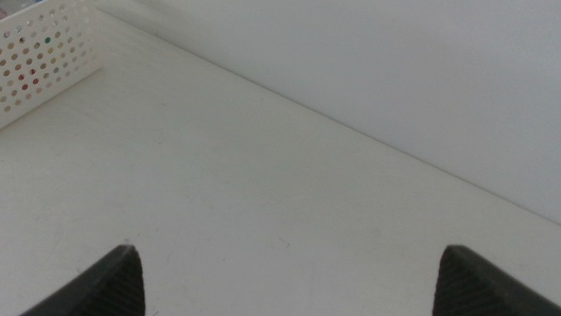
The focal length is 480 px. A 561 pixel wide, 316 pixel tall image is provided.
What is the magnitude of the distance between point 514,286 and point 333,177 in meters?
0.512

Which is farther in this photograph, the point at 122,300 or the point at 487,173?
the point at 487,173

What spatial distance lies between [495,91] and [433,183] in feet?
0.475

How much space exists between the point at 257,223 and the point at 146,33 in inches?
15.97

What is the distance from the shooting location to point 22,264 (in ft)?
1.550

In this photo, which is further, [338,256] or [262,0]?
[262,0]

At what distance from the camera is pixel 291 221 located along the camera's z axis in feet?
1.814

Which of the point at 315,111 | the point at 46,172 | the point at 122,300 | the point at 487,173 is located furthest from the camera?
the point at 315,111

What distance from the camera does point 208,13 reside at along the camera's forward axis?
67.7cm

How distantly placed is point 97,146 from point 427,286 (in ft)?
1.378

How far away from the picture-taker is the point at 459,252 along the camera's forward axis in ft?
0.367

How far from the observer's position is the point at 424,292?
51.3 cm

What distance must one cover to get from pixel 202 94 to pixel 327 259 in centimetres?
30.4

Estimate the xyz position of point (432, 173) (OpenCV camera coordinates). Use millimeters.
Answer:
(196, 20, 635)

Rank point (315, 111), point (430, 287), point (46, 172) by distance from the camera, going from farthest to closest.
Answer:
point (315, 111)
point (46, 172)
point (430, 287)

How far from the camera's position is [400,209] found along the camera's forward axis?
0.586 metres

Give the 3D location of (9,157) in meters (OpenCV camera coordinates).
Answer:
(-0.326, -0.001, 0.563)

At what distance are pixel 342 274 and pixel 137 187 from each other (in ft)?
0.833

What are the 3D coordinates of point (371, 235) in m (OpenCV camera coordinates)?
(0.104, 0.089, 0.553)

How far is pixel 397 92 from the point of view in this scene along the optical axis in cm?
59.5

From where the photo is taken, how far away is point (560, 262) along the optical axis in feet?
1.844

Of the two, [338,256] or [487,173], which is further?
[487,173]

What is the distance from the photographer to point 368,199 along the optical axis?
1.935ft
